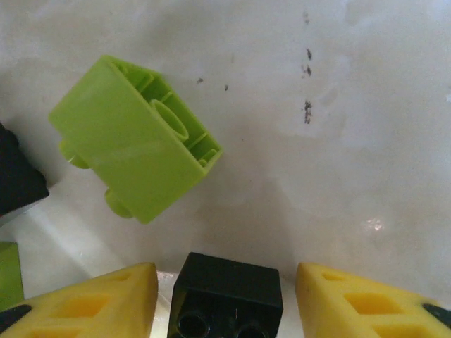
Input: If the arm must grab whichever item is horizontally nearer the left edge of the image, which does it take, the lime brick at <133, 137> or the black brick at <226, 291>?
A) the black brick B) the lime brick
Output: B
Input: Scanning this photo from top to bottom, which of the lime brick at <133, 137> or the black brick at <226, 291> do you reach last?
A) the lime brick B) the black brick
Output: B
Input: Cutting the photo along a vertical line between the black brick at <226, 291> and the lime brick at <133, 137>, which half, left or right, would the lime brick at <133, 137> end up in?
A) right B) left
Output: B
